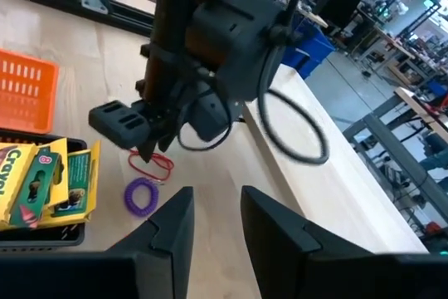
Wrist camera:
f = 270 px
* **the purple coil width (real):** 0.043 m.
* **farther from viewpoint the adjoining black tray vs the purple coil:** The purple coil.
